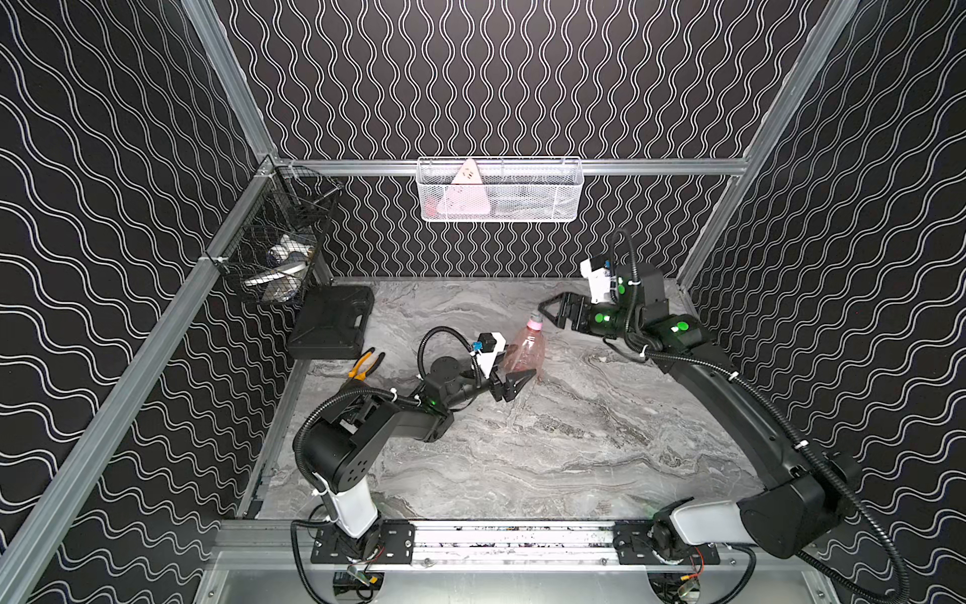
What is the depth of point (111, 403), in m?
0.530
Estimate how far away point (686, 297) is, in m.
1.255
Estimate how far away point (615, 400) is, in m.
0.966
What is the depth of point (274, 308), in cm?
98.0
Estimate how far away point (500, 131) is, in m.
0.918
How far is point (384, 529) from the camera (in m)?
0.775
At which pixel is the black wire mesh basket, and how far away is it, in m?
(269, 256), 0.860 m
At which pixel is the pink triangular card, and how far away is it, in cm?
(467, 195), 89.9 cm
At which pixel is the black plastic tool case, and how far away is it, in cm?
(329, 321), 105.8 cm
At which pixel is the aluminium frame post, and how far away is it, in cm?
(206, 21), 70.9 cm
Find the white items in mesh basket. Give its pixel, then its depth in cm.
(282, 280), 75.2 cm
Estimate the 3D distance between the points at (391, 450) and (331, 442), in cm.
42.6
